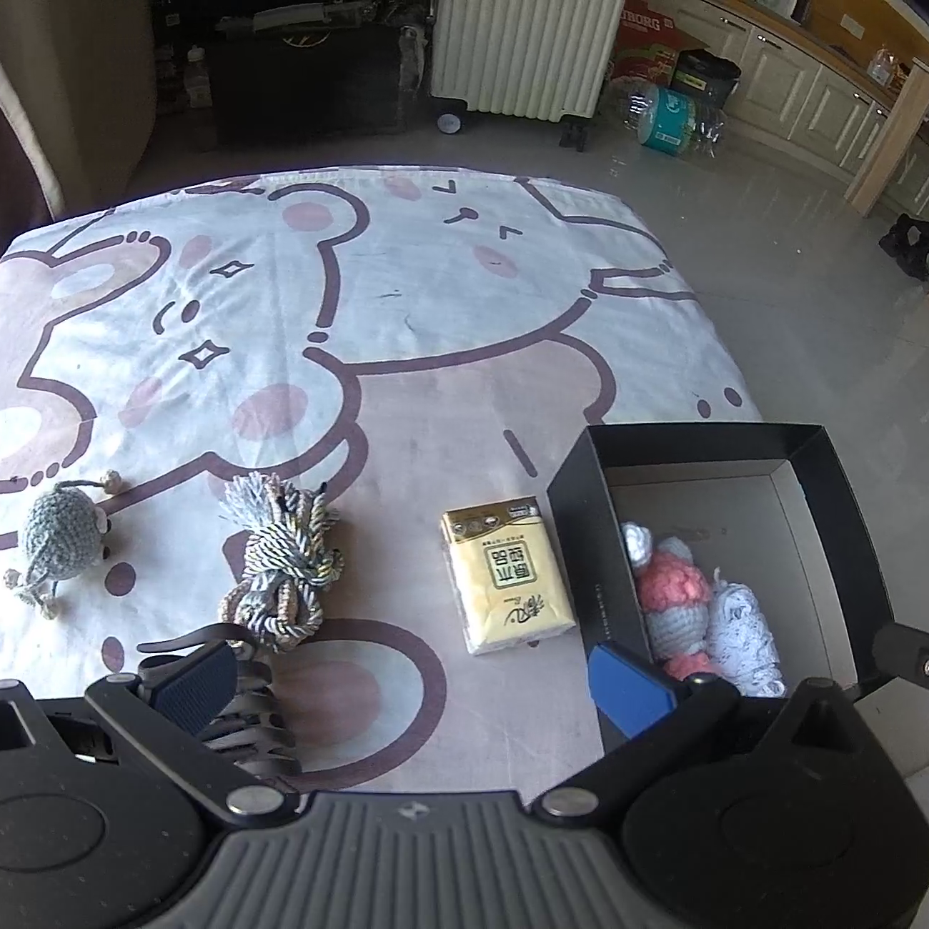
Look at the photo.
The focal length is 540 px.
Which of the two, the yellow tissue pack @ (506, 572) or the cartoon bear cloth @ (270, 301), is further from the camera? Between the yellow tissue pack @ (506, 572) and the cartoon bear cloth @ (270, 301), the greater distance from the camera belongs to the cartoon bear cloth.
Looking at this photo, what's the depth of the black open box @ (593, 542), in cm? The black open box @ (593, 542) lies at roughly 26.2 centimeters from the camera.
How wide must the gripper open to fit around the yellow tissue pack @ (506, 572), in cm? To grasp the yellow tissue pack @ (506, 572), the gripper must open about 5.6 centimeters.
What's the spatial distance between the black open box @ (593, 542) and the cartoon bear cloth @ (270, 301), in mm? The estimated distance from the cartoon bear cloth @ (270, 301) to the black open box @ (593, 542) is 295 millimeters.
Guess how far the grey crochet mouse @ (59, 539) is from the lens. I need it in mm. The distance between the lens and the grey crochet mouse @ (59, 539) is 240 millimeters.
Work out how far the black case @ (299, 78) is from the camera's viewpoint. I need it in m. From the lens, the black case @ (299, 78) is about 0.694 meters away.
